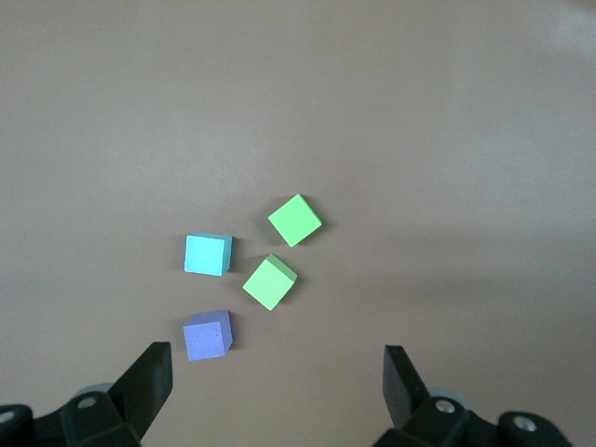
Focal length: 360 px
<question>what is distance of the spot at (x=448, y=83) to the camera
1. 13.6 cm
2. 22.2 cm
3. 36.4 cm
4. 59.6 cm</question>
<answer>4</answer>
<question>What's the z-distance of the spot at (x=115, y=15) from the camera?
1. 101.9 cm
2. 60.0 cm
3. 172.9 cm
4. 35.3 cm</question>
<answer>2</answer>
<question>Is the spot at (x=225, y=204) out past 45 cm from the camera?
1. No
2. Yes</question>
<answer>2</answer>
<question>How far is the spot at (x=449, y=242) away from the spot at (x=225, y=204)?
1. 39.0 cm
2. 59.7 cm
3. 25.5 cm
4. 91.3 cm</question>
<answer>1</answer>
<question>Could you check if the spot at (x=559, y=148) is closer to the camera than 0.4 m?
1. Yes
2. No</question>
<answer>2</answer>
